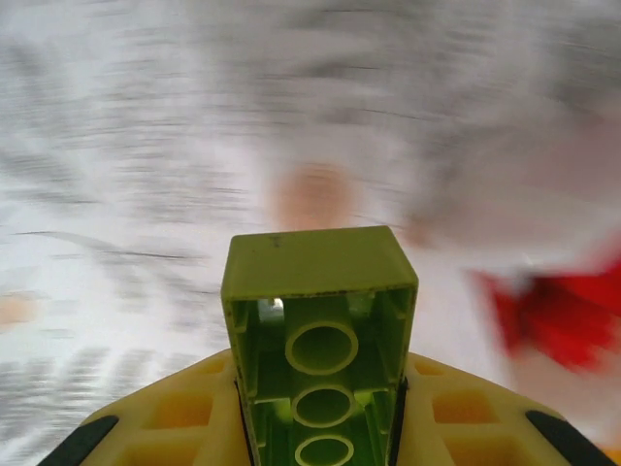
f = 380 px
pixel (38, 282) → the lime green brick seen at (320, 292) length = 13.6 cm
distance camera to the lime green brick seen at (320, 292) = 6.3 cm
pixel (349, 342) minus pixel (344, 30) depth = -7.8 cm
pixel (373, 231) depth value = 8.3 cm
